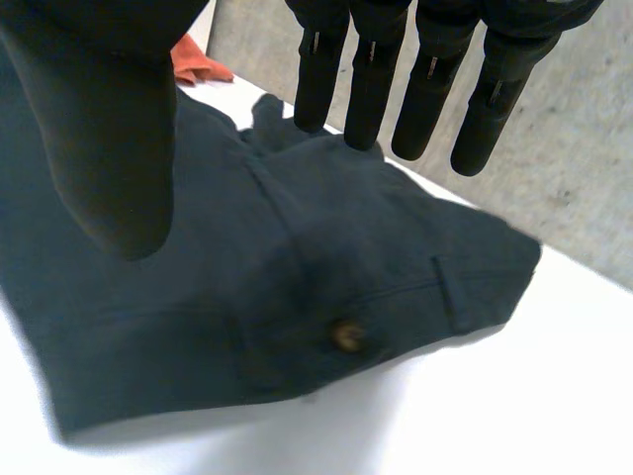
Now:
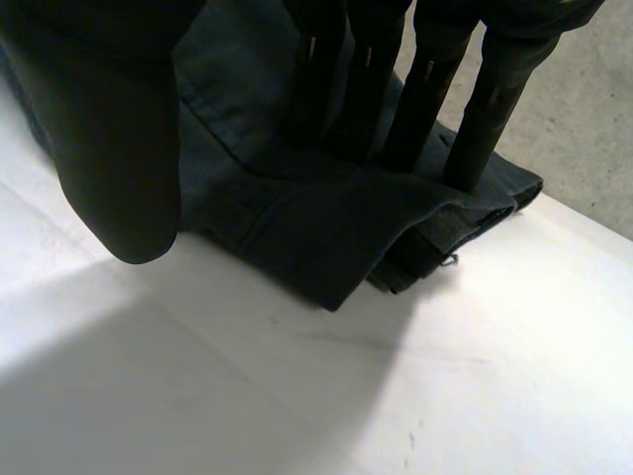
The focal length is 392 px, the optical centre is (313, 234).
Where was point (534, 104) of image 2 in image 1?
[612, 203]
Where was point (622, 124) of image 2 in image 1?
out of view
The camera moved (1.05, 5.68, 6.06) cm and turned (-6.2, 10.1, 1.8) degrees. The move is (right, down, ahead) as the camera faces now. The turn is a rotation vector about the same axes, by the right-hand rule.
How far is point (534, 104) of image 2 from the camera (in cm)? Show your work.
In image 1: (612, 203)
Lens distortion: small
Corrected for the turn = (612, 203) rotated by (6.2, -10.1, -1.8) degrees = (517, 158)
Disparity in y = 158 - 104 = 54 px
Pixels from centre = 158 - 234 = -76 px
Depth = (focal length * move down - pixels from centre * move ahead) / disparity = (392 * 5.68 - (-76) * 6.06) / 54 = (2226.56 - (-460.56)) / 54 = 2687.12 / 54 = 49.8 cm
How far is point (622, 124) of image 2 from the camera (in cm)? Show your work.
In image 1: out of view, so can't triangulate
Depth ~ 46.1 cm
